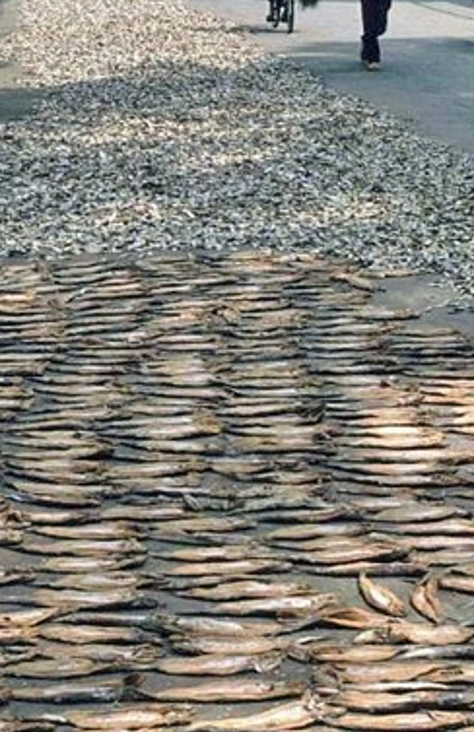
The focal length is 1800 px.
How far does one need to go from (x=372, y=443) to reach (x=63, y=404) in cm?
128

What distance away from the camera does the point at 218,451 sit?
20.9 feet

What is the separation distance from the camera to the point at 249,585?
5070 mm

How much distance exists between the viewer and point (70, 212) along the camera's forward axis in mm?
10830

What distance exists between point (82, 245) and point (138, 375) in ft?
8.98

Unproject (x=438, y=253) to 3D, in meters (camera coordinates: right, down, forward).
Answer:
(1.08, -0.60, 9.64)

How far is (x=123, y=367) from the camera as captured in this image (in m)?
7.45

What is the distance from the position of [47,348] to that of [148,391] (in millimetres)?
828

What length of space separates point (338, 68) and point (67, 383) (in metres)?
12.0

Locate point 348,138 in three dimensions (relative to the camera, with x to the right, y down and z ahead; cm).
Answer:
(84, -171, 1354)

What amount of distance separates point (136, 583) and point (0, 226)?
561cm

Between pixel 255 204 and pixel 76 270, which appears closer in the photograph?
pixel 76 270

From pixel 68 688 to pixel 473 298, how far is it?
4.77 meters

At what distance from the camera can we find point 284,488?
594 centimetres

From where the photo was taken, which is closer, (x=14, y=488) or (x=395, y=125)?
(x=14, y=488)

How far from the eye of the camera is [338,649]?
4638 millimetres

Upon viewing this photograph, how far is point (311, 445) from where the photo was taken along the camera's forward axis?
6416 mm

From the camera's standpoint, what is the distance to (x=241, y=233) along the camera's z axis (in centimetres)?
1021

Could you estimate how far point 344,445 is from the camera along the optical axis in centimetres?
642

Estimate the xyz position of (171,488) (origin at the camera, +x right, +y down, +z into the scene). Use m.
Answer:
(-0.21, 0.40, 5.95)

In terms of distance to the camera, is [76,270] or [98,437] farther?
[76,270]

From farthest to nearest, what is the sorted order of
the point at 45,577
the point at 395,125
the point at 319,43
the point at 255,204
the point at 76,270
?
the point at 319,43
the point at 395,125
the point at 255,204
the point at 76,270
the point at 45,577

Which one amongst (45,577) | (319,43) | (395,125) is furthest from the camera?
(319,43)
